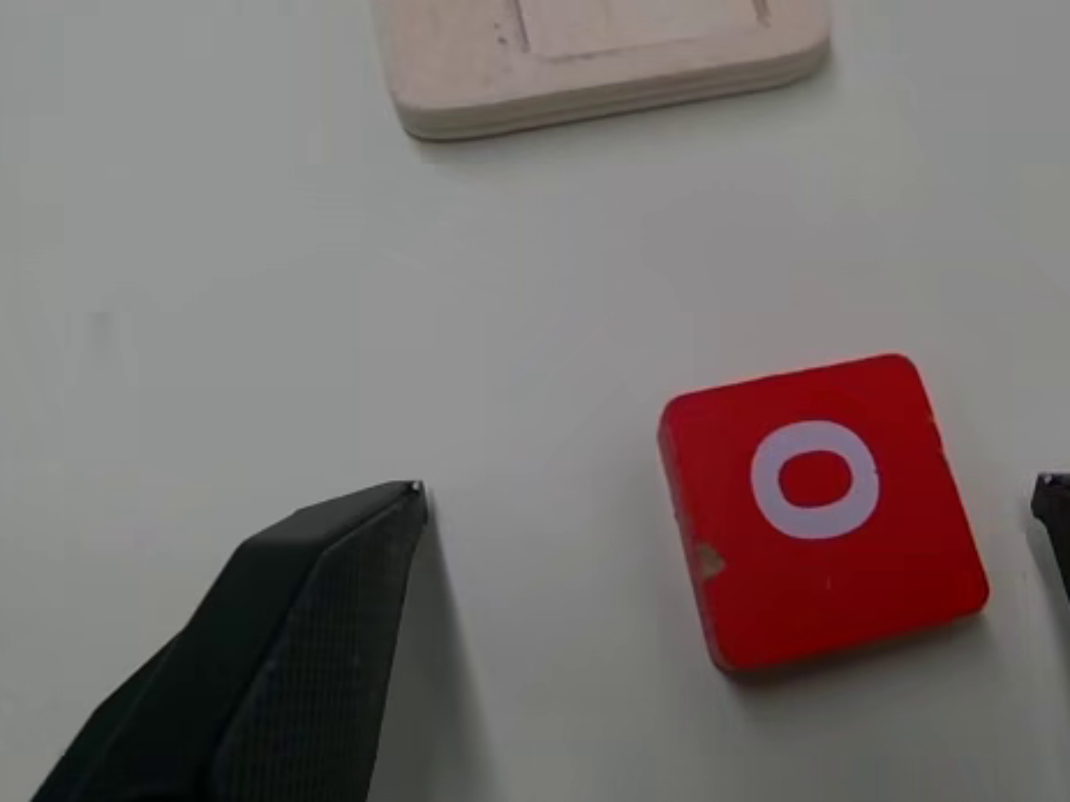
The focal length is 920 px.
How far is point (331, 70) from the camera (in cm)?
12.2
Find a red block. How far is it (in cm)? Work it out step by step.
Position in the image: (828, 539)
Endpoints: (788, 376), (855, 645)
Size in the image = sqrt((855 - 788)^2 + (645 - 376)^2) = 277 px
Physical size: about 2.9 cm
Distance from the camera = focal length * physical size / size in the image = 920 * 2.9 / 277 = 9.6 cm
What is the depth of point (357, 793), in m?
0.080
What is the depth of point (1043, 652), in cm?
10.4
